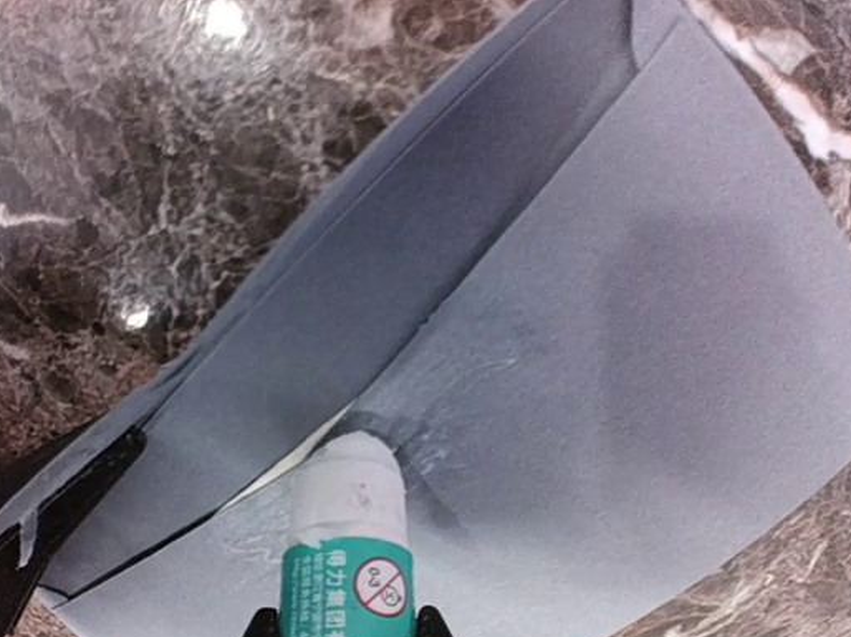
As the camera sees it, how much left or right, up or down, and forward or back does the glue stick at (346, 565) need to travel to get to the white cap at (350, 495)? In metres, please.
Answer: right 0.001; up 0.009; forward 0.009
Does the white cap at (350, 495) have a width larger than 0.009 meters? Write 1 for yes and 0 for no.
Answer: 1
